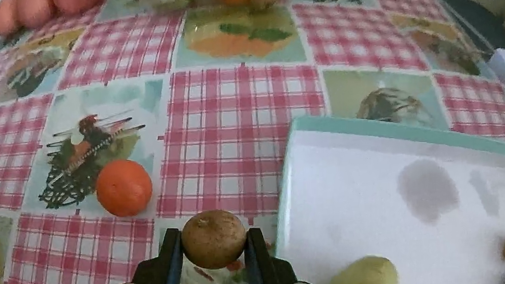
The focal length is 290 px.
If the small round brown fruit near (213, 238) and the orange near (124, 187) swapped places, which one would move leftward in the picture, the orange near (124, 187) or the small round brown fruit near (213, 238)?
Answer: the small round brown fruit
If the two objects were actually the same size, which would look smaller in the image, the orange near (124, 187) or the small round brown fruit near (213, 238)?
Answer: the orange
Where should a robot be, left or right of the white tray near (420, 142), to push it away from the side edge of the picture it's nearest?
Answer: right
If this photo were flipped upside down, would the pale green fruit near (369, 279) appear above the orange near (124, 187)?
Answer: yes
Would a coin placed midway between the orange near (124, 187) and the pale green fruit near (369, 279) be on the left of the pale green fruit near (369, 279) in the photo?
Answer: yes
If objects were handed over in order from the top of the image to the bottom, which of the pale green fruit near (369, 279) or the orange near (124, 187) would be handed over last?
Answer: the pale green fruit
